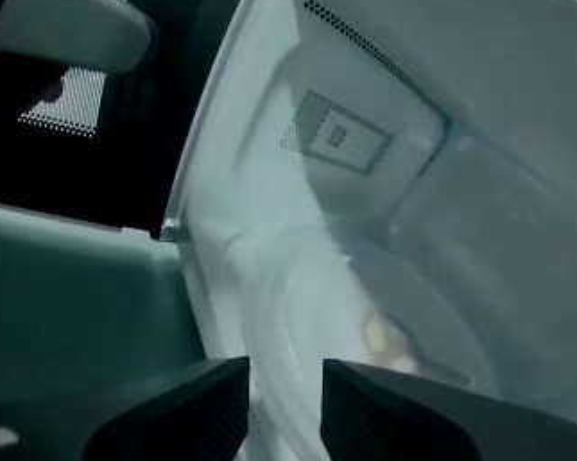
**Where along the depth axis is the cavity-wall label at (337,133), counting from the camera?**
The camera is 259 mm from the cavity-wall label at (337,133).

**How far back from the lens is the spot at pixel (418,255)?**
324 mm or so.

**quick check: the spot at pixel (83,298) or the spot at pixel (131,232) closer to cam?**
The spot at pixel (83,298), it seems.

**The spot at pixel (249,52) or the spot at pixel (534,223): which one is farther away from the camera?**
That's the spot at pixel (534,223).

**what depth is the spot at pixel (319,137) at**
It's 254 mm away.

